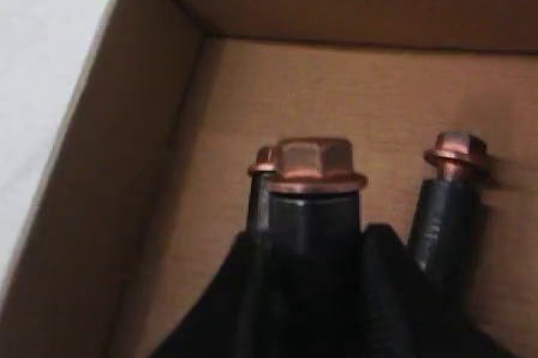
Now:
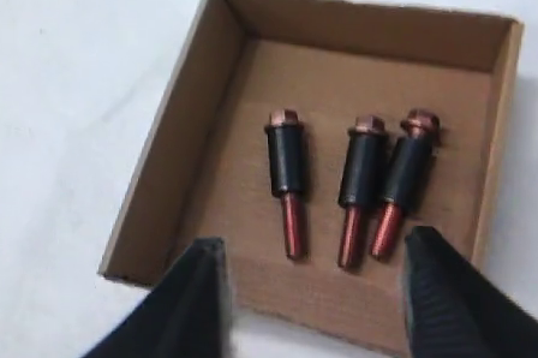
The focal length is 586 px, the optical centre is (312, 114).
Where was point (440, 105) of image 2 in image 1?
[493, 118]
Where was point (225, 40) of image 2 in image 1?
[164, 48]
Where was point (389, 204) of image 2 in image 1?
hidden
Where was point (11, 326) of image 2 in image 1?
out of view
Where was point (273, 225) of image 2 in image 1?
hidden
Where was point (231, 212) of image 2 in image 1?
hidden
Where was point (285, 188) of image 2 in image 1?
hidden
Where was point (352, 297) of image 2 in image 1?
out of view
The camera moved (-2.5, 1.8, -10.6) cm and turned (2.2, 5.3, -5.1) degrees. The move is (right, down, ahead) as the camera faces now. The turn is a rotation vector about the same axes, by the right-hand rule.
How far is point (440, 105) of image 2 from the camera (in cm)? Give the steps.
Match in image 1: (493, 118)
Lens distortion: small
Corrected for the turn = (493, 118) rotated by (-2.2, -5.3, 5.1) degrees = (433, 153)
Shift in y = 153 - 105 = 48 px
Pixels from centre = 153 - 114 = 39 px
Depth = (focal length × move down - pixels from centre × move ahead) / shift = (586 × 1.8 - 39 × (-10.6)) / 48 = (1054.8 - (-413.4)) / 48 = 1468.2 / 48 = 30.6 cm
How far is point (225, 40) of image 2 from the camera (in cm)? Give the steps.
Match in image 1: (164, 48)
Lens distortion: small
Corrected for the turn = (164, 48) rotated by (-2.2, -5.3, 5.1) degrees = (111, 54)
Shift in x = 111 - 225 = -114 px
Pixels from centre = 111 - 312 = -201 px
Depth = (focal length × move right - pixels from centre × move ahead) / shift = (586 × (-2.5) - (-201) × (-10.6)) / (-114) = (-1465 - 2130.6) / (-114) = -3595.6 / (-114) = 31.5 cm
